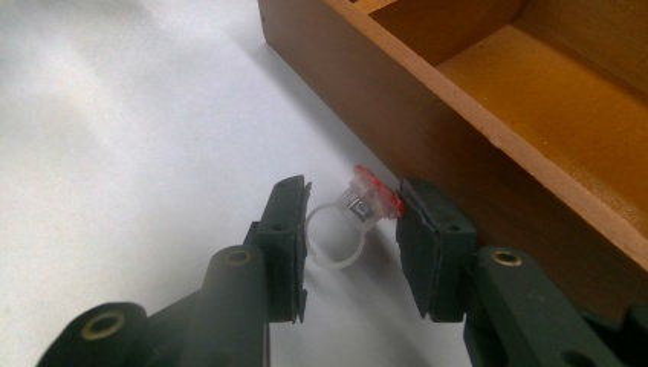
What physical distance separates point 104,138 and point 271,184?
0.265 feet

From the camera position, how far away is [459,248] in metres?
0.07

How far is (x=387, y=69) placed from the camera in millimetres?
103

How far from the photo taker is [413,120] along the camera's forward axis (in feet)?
0.35

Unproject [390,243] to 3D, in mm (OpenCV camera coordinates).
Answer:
(24, 22, 122)

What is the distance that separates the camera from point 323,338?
10.7 cm

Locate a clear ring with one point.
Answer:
(341, 230)

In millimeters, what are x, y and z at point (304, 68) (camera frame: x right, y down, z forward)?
(-9, -53, 153)

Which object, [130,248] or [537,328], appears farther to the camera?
[130,248]

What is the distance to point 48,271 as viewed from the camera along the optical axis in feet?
0.39

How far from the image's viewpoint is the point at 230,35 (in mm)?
180

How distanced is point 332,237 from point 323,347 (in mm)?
37

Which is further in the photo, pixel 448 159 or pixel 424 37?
pixel 424 37

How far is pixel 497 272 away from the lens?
6.0 centimetres

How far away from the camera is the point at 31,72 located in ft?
0.55

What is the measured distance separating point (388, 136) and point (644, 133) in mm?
115

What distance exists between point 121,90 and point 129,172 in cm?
4.9

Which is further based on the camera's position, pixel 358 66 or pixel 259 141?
pixel 259 141
